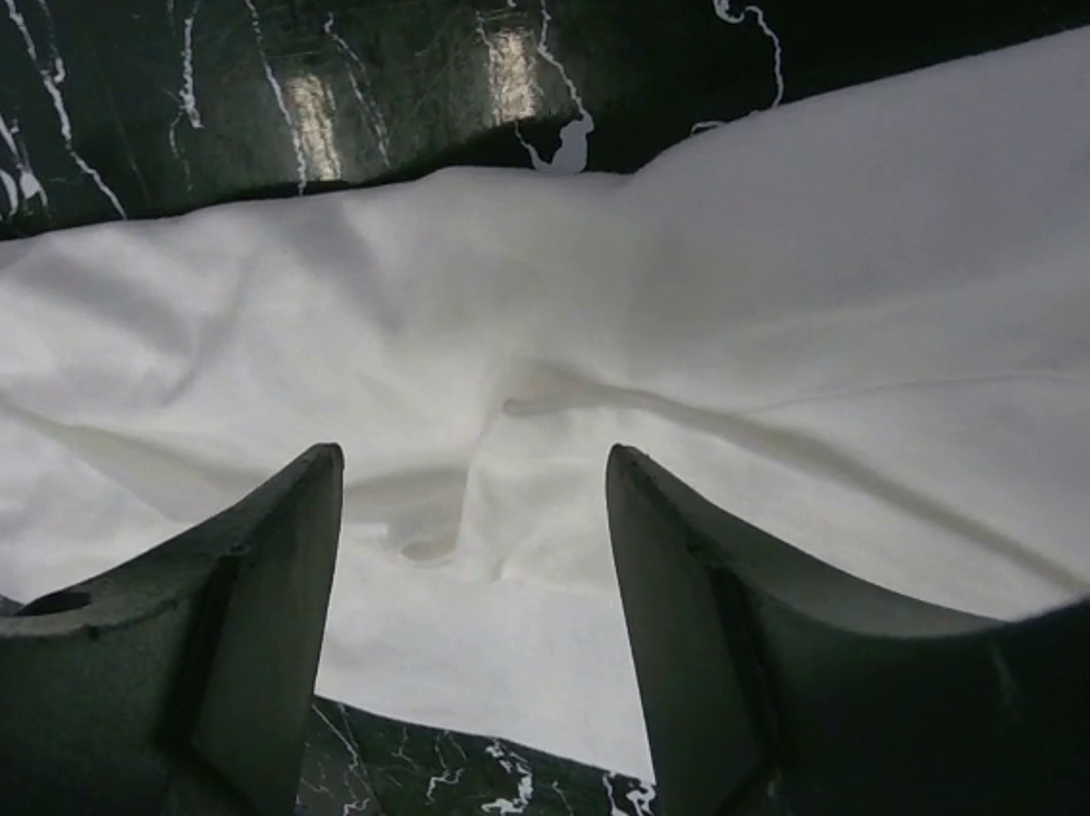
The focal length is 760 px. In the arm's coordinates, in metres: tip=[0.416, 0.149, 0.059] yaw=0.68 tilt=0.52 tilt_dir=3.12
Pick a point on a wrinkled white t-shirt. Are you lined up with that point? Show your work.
Wrinkled white t-shirt: pixel (495, 316)
Spot straight below the gripper: (528, 380)
Gap right in the image ≈ -0.007 m
Gap up in the image ≈ 0.016 m
Image right, in the arm's axes = (cos(yaw), sin(yaw)) = (cos(0.68), sin(0.68)) = (0.778, 0.629)
Image up, in the arm's axes = (-sin(yaw), cos(yaw)) = (-0.629, 0.778)
Move = gap right × image right + gap up × image up = -0.007 × (0.778, 0.629) + 0.016 × (-0.629, 0.778) = (-0.016, 0.008) m
Goal = tip + move = (0.416, 0.149) + (-0.016, 0.008) = (0.400, 0.157) m
Distance to move = √((-0.016)² + 0.008²) = 0.018 m
Lined up (within 0.02 m)? 0.018 < 0.02, so yes
